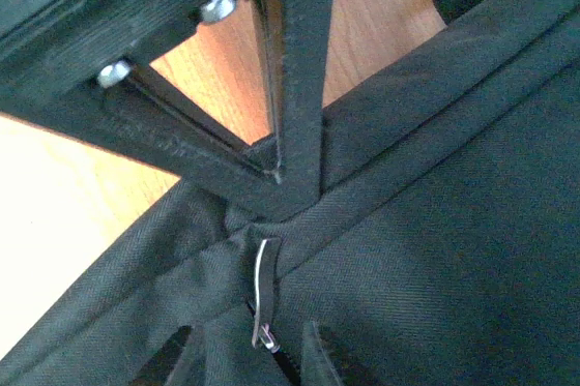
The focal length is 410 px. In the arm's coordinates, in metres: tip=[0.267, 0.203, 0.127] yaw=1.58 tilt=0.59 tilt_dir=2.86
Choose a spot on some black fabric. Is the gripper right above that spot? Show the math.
Black fabric: at (417, 166)
Spot straight below the gripper: (235, 322)
Offset right in the image: about 0.052 m
Offset up in the image: about 0.048 m
Image right, in the arm's axes = (cos(yaw), sin(yaw)) = (cos(1.58), sin(1.58)) = (-0.009, 1.000)
Image up, in the arm's axes = (-sin(yaw), cos(yaw)) = (-1.000, -0.009)
Move = offset right * image right + offset up * image up = 0.052 * (-0.009, 1.000) + 0.048 * (-1.000, -0.009) = (-0.048, 0.052) m
New position = tip + move = (0.267, 0.203) + (-0.048, 0.052) = (0.219, 0.255) m
Length of the move = sqrt((-0.048)^2 + 0.052^2) = 0.071 m
Lined up (within 0.02 m)? 0.071 >= 0.02, so no
